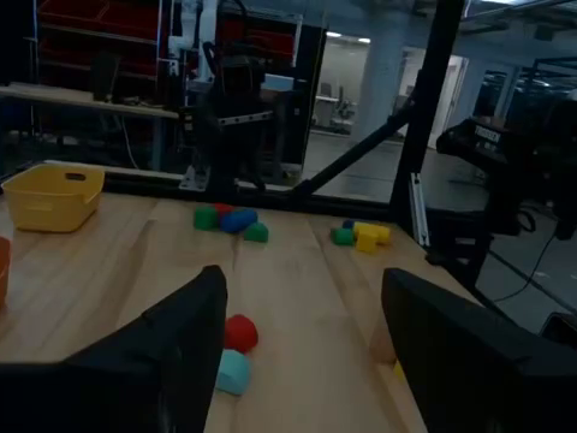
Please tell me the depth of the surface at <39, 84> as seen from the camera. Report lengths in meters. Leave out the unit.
3.26

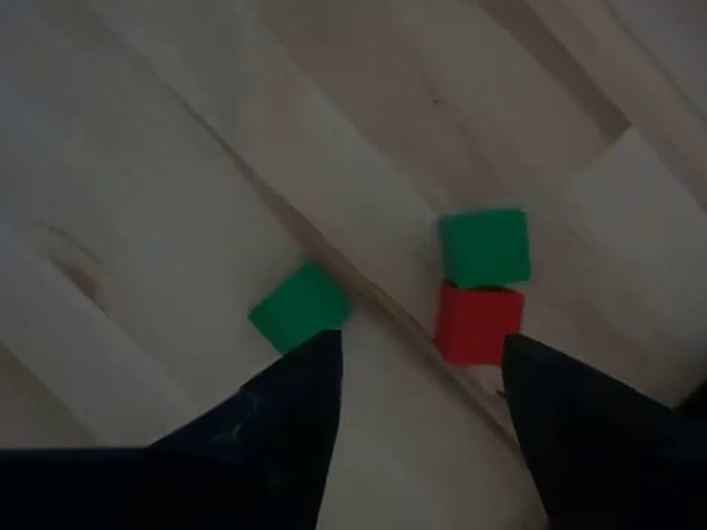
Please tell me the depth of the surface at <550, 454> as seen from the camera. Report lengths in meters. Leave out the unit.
0.08

